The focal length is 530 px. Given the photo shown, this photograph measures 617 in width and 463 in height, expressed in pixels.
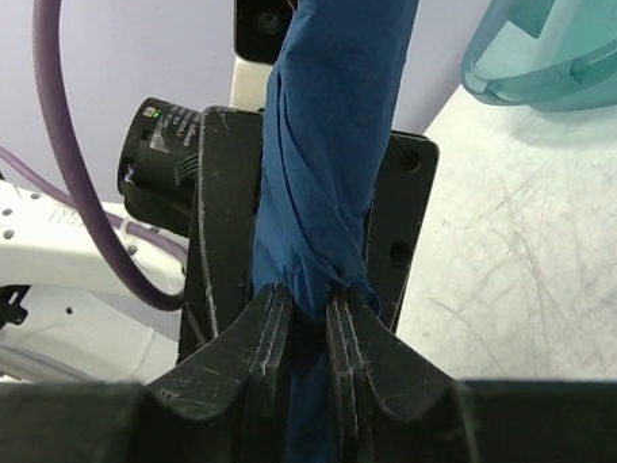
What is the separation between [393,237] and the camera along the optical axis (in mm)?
181

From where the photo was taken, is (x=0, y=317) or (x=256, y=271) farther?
(x=0, y=317)

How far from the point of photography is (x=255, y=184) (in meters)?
0.180

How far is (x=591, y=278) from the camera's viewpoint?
400mm

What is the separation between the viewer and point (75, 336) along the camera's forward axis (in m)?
0.445

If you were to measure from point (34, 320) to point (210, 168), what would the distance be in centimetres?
32.2

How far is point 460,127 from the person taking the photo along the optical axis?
2.214 feet

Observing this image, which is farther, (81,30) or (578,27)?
(81,30)

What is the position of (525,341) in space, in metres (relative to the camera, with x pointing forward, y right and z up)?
(0.423, 0.173, -0.088)

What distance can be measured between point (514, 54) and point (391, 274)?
0.489m

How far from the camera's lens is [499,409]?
3.2 cm

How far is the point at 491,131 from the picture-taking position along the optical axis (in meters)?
0.612

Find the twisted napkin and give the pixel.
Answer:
(341, 102)

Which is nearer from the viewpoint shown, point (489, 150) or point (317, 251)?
point (317, 251)

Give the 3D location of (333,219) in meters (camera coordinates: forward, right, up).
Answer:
(0.123, 0.006, 0.003)

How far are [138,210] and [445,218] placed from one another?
0.401 metres

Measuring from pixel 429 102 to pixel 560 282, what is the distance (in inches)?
16.45

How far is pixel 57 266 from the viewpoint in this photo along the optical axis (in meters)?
0.355
